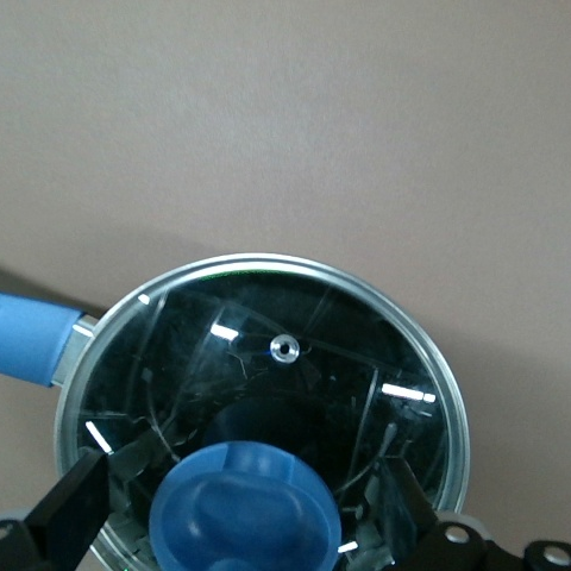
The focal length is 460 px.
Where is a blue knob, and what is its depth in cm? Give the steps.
Pixel: (244, 506)
Endpoints: (151, 506), (336, 506)
Apparent span = 336 - 151 = 185 px
True span ≈ 5.8 cm
Depth = focal length * true span / apparent span = 460 * 5.8 / 185 = 14.4 cm
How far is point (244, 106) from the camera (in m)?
0.26
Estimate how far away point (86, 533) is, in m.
0.13
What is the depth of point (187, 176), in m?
0.27
